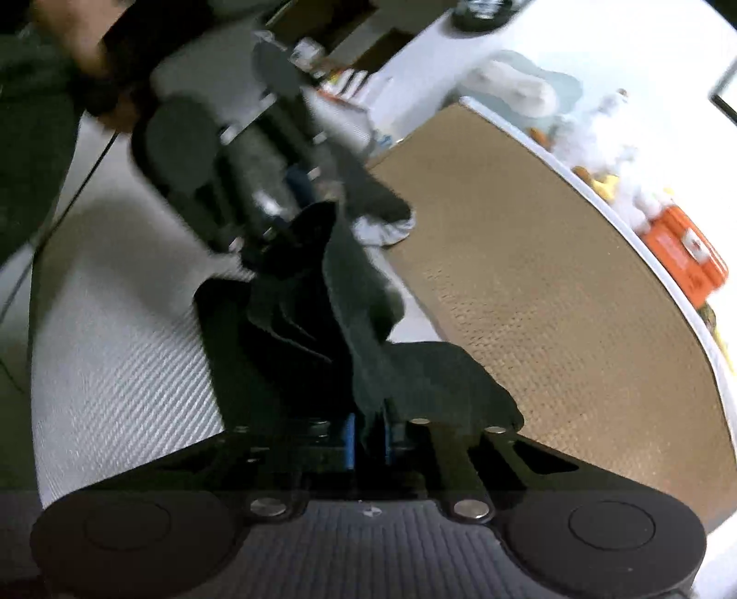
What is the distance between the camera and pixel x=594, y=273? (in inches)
approx. 21.6 in
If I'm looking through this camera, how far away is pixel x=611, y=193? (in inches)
approx. 23.1 in
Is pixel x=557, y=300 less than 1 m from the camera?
yes
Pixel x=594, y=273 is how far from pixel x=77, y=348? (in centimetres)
approx. 73.4 cm
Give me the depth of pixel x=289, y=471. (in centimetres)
approx. 7.2 cm
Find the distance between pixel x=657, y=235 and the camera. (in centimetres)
approx. 51.4 cm
